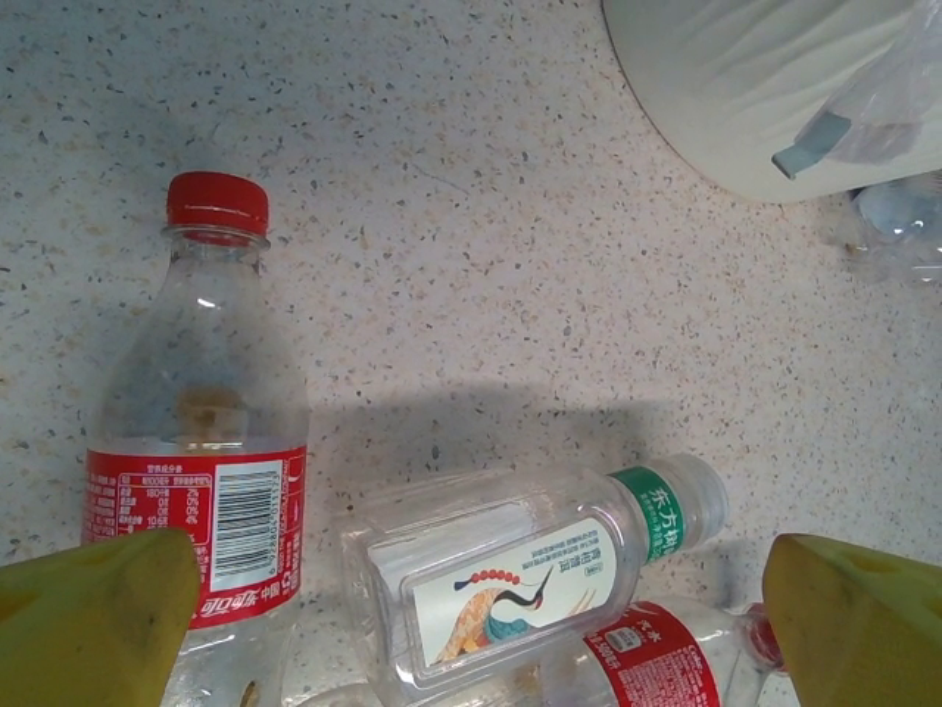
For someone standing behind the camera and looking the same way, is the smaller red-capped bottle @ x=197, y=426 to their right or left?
left
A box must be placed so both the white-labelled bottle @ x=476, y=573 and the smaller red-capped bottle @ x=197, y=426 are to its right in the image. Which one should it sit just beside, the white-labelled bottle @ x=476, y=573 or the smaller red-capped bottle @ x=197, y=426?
the smaller red-capped bottle
